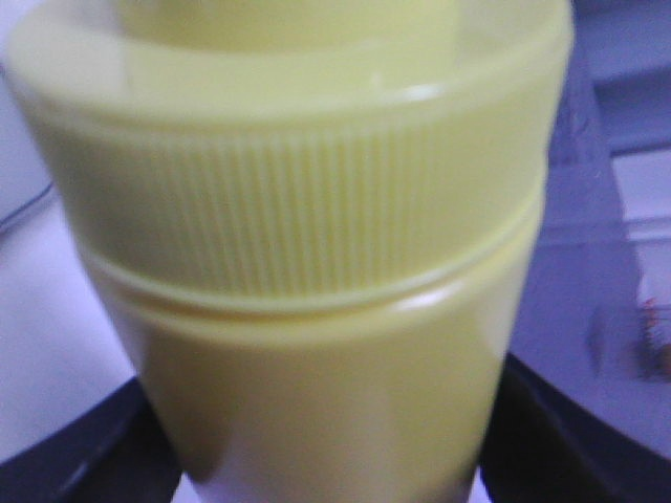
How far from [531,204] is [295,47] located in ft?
0.285

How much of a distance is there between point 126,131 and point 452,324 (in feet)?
0.185

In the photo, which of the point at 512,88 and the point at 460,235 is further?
the point at 512,88

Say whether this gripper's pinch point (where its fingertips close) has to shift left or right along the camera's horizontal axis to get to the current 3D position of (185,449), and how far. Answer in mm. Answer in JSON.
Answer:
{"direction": "left", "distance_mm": 25}

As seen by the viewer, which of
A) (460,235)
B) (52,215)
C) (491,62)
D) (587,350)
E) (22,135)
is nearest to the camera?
(460,235)

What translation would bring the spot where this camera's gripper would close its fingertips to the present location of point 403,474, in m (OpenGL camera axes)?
(0.008, -0.004, 0.038)

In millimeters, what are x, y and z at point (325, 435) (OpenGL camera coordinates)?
(-1, -27, -70)

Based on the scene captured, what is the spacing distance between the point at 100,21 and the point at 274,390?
0.271 feet

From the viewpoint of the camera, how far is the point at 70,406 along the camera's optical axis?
29.1 cm

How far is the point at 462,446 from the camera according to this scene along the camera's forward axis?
7.4 cm

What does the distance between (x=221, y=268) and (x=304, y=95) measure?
0.025 metres

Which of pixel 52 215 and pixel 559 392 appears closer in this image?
pixel 559 392

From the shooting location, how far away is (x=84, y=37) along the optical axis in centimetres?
11.4

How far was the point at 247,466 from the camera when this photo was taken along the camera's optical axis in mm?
72

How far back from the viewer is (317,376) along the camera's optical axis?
0.221ft

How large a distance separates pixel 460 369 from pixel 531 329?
0.539m

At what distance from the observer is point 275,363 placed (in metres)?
0.066

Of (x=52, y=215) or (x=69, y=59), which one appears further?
(x=52, y=215)

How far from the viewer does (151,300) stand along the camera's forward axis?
6.8 centimetres

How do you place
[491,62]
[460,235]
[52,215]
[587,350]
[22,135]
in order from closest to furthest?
[460,235]
[491,62]
[22,135]
[52,215]
[587,350]

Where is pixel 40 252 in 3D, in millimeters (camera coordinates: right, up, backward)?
(-161, -7, -287)

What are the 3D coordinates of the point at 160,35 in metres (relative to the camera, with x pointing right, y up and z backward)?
(-0.029, 0.035, -0.090)

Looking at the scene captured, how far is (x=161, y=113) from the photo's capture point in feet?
0.213

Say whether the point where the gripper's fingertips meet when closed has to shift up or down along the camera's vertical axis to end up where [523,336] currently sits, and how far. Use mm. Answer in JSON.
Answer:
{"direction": "down", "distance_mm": 73}

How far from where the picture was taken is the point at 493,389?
3.49 inches

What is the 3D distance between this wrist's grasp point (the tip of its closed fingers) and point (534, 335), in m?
0.521

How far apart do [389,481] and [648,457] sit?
35mm
